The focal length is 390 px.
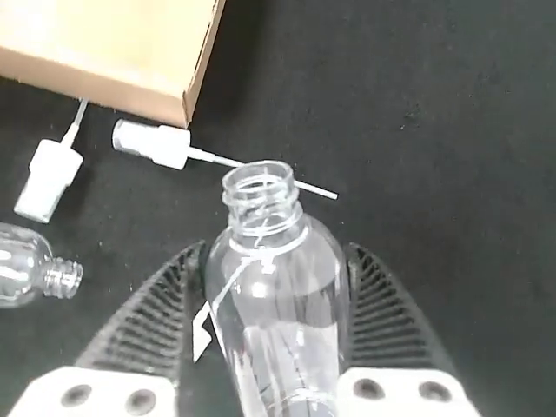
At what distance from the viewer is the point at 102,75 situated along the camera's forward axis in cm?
19.9

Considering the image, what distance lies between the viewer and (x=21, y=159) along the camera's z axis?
9.26 inches

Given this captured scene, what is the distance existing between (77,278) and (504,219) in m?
0.279

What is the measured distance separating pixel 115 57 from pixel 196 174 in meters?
0.091

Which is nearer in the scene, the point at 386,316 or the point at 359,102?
the point at 386,316

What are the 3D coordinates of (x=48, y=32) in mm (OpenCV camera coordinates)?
(-143, -108, 249)

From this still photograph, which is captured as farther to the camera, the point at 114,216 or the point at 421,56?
the point at 421,56

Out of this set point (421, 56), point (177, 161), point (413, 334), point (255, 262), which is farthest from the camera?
point (421, 56)

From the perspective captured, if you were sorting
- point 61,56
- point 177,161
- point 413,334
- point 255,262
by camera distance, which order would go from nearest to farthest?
point 413,334, point 255,262, point 61,56, point 177,161

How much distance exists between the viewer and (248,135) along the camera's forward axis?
25.7cm

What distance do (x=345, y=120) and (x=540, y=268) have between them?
0.172 metres

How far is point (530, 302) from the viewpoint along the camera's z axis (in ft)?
0.891

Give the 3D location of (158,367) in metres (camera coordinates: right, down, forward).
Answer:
(-0.025, 0.035, 0.085)

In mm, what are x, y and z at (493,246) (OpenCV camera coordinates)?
(152, 29, 273)

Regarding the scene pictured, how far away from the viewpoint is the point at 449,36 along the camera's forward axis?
290mm

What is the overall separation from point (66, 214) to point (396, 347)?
0.212 meters

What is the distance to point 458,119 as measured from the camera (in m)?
0.281

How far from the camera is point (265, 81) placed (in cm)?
26.4

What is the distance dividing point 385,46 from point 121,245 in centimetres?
22.3

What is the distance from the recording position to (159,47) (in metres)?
0.258

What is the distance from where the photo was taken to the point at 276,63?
26.6 cm

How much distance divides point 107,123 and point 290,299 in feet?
0.615

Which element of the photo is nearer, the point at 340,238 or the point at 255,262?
the point at 255,262
